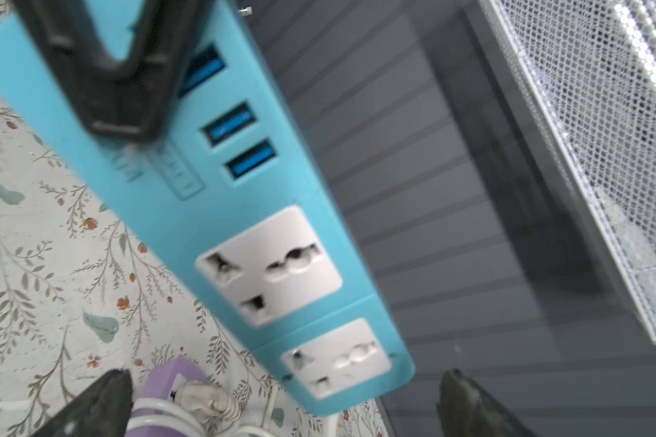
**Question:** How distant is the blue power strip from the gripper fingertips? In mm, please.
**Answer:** ~64 mm.

